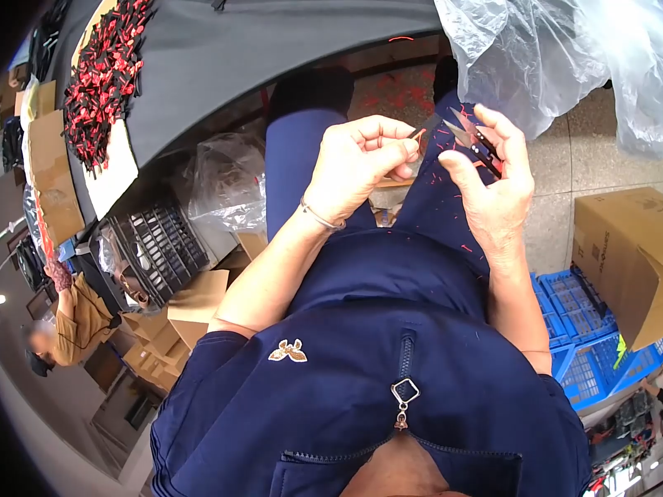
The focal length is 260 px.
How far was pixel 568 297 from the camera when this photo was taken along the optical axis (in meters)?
0.78

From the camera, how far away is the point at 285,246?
0.25 m

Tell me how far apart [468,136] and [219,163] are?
75.2 cm

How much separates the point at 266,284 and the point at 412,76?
87.2 centimetres

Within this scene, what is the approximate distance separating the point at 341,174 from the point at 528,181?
163mm

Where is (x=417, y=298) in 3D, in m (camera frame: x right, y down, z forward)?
(0.094, 0.056, 0.267)

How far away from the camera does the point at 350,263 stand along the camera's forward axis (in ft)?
1.00

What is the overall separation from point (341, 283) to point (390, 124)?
18.0cm

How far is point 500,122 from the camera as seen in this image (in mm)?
156

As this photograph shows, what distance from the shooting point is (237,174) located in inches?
31.11

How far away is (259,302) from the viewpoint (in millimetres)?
285

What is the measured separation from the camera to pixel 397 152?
202 mm

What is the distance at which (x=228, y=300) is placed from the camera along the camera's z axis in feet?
0.97

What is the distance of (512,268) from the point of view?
20.8 centimetres

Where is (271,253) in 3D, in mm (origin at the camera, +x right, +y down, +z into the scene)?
(-63, 5, 264)

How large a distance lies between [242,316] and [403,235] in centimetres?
23.2

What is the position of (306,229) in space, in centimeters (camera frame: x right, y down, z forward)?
(-2.3, -1.7, 23.6)

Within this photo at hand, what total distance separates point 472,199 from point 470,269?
0.16 meters
